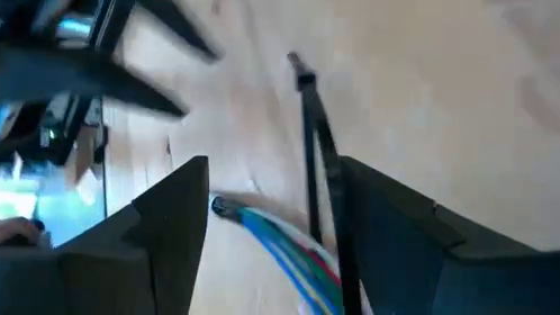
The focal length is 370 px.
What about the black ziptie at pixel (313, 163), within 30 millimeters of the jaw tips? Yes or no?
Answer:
No
